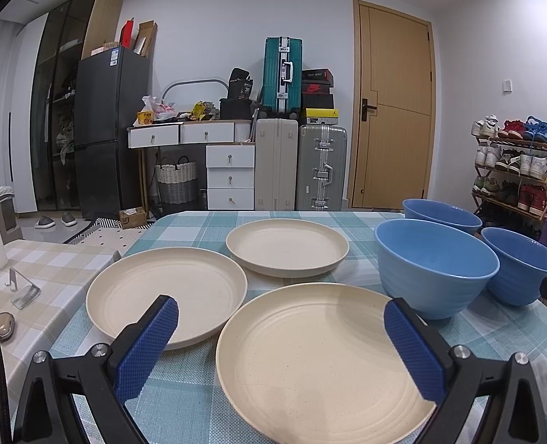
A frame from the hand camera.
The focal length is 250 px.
Prompt: Tell me the distance from the viewpoint to the spot at (273, 14). Report lengths in meters.
Response: 1.994 meters

Prompt: Tell me the distance from the viewpoint to the spot at (378, 283). Report lengths in meters.
Response: 0.386 meters

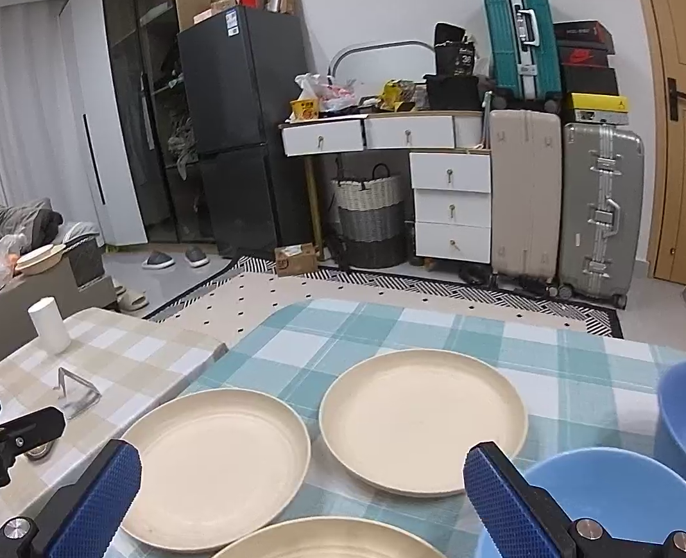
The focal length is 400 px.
Prompt: Tell me the distance from the viewpoint to the spot at (588, 551). Report lengths in meters.
Response: 0.054 meters

Prompt: Tell me the distance from the viewpoint to the spot at (407, 76). Report lengths in meters.
Response: 2.067 meters

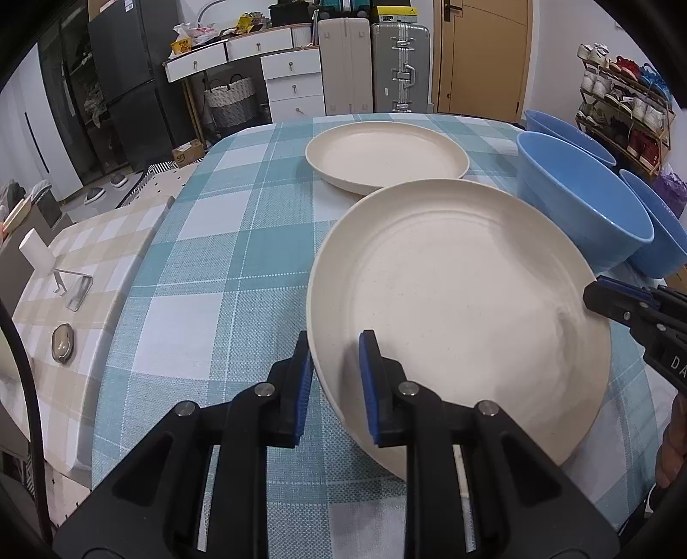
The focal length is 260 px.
Prompt: Tell me the distance from the viewpoint to the spot at (236, 302). Report lengths in meters.
Response: 0.227 meters

Prompt: Tell me the distance from the viewpoint to the spot at (442, 227). Report lengths in meters.
Response: 0.216 meters

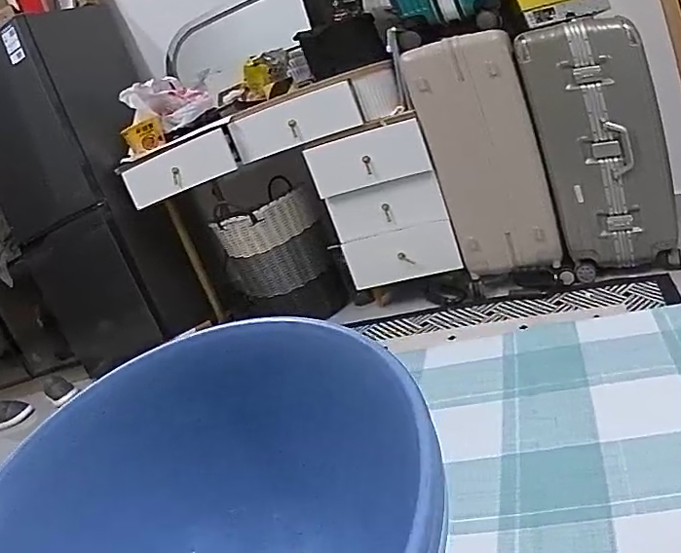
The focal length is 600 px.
Prompt: Tell me the distance from the viewpoint to the spot at (632, 404). Report lengths in meters.
Response: 0.454 meters

Prompt: Tell me the distance from the viewpoint to the spot at (95, 132). Report lengths in meters.
Response: 2.203 meters

